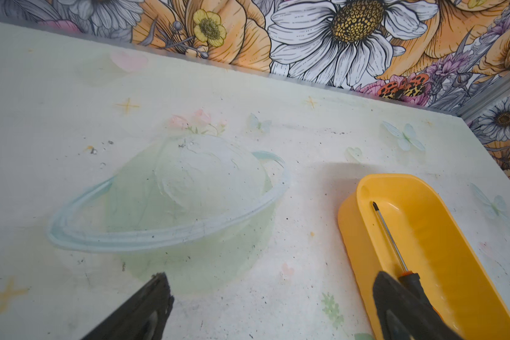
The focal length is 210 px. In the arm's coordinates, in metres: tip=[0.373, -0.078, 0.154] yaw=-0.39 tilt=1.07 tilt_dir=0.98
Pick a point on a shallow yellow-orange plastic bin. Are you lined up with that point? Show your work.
Shallow yellow-orange plastic bin: pixel (435, 249)
Going straight down, the gripper lands at: (227, 299)
Offset right in the picture: about 0.300 m
Offset up in the picture: about 0.062 m
Picture right, in the arm's axes = (cos(yaw), sin(yaw)) = (cos(-0.39), sin(-0.39)) = (0.925, -0.380)
Picture up, in the arm's axes = (-sin(yaw), cos(yaw)) = (0.380, 0.925)
Move = offset right * picture right + offset up * picture up = 0.300 * (0.925, -0.380) + 0.062 * (0.380, 0.925) = (0.301, -0.057) m
Target = tip + move = (0.373, -0.078) + (0.301, -0.057) = (0.674, -0.135) m
Length of the move = sqrt(0.301^2 + (-0.057)^2) = 0.306 m
Lined up (within 0.02 m)? 0.306 >= 0.02, so no
